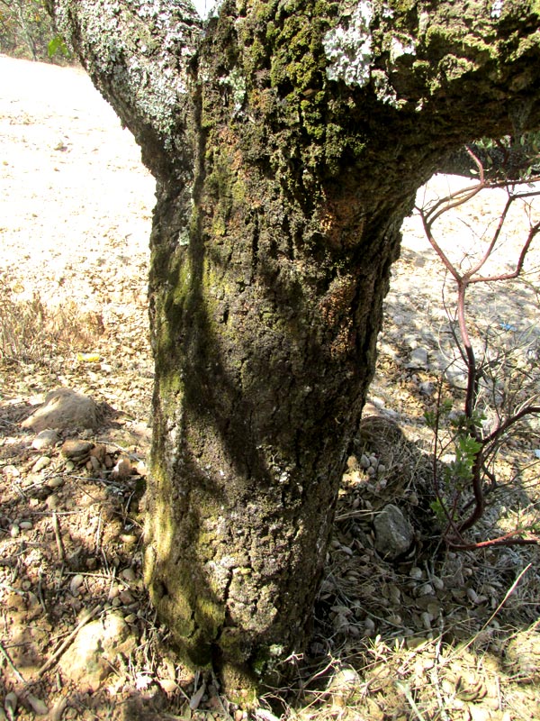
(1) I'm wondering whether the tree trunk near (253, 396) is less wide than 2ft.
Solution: yes
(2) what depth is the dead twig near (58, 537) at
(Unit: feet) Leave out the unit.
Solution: 4.4
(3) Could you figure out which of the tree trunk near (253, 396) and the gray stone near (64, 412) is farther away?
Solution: gray stone
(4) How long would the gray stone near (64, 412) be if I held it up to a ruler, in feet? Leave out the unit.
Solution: 0.5
